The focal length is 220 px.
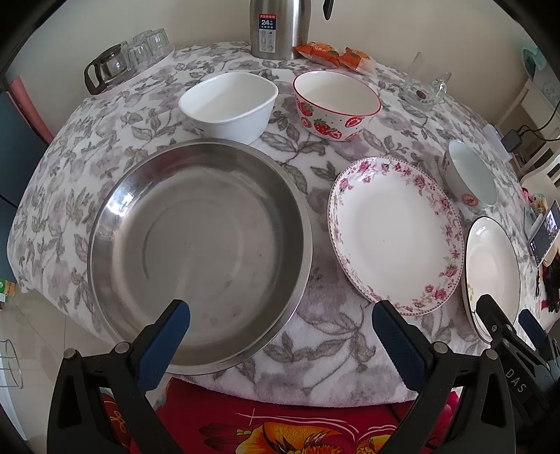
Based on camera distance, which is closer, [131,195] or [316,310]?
[316,310]

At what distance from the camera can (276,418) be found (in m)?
0.141

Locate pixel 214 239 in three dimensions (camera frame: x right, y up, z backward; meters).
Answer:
(-0.066, -0.012, -0.210)

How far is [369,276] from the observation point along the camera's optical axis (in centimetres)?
19.6

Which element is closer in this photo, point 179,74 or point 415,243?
point 415,243

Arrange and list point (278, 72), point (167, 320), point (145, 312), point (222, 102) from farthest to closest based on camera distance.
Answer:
point (278, 72) > point (222, 102) > point (145, 312) > point (167, 320)

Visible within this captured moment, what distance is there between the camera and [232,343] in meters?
0.162

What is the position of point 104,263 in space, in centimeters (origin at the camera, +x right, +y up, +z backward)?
(-19.2, -3.7, -17.6)

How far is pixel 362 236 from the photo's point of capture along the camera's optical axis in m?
0.213

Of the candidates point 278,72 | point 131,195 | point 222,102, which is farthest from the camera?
point 278,72

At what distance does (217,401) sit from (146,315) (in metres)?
0.111

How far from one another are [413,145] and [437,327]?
0.268 metres

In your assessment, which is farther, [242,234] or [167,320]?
[242,234]

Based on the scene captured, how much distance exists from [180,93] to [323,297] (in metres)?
0.397

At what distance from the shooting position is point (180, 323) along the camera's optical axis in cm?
9.0

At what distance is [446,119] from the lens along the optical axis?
1.090ft

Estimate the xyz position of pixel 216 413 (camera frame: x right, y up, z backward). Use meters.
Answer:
(-0.059, -0.172, -0.138)

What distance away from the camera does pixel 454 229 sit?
204 mm

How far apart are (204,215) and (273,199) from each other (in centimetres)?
7.6

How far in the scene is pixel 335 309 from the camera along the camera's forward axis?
0.618ft

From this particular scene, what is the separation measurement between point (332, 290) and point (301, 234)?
64 millimetres

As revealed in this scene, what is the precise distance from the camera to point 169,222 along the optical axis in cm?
21.6

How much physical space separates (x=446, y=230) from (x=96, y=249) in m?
0.410
